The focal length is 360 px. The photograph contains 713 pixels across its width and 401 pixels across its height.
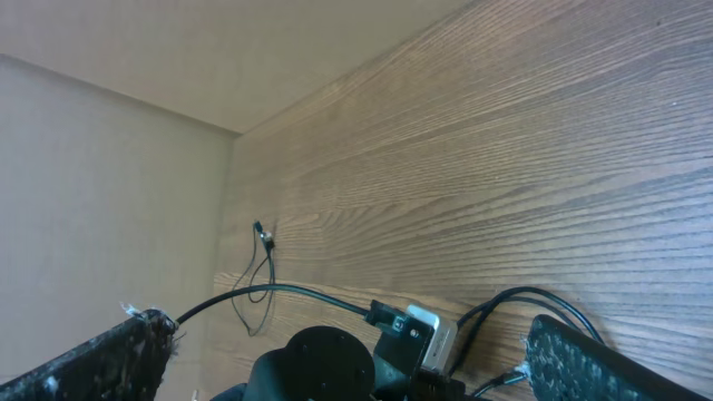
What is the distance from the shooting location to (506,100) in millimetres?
402

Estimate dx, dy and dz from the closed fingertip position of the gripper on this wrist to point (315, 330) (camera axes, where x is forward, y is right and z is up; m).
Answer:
(0.137, -0.024, -0.050)

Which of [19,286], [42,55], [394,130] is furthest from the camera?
[19,286]

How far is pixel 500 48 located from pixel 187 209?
0.836 metres

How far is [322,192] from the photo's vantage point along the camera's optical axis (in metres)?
0.649

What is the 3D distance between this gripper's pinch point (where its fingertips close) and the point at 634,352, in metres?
0.296

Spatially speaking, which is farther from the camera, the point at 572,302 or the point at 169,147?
the point at 169,147

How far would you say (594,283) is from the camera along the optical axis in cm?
30.5

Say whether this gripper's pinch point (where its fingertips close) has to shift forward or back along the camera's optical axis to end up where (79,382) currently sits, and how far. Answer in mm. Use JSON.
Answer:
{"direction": "back", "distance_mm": 32}

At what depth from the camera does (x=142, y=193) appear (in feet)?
2.917

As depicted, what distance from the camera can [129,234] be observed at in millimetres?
865

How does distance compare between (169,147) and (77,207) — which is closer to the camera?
(77,207)

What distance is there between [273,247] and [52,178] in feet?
1.704

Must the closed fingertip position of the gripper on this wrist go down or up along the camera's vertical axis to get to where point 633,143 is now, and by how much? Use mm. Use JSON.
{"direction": "up", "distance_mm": 82}

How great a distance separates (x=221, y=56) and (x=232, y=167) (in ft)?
1.400

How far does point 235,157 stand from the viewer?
1.021 m

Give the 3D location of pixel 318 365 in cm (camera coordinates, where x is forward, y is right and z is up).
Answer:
(21.0, -2.1, -9.8)

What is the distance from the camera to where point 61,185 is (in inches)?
31.34

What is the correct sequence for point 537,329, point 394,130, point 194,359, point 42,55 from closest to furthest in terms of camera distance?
point 537,329
point 394,130
point 42,55
point 194,359

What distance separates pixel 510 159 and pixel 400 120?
190 mm

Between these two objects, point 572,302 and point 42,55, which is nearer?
point 572,302

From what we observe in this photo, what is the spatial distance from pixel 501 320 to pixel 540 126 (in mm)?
200

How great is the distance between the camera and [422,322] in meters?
0.285

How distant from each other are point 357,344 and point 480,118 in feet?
1.008

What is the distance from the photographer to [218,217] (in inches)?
39.40

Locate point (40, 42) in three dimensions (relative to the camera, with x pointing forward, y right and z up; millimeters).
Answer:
(653, -570, 284)

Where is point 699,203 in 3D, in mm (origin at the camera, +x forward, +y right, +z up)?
(264, 256, -3)
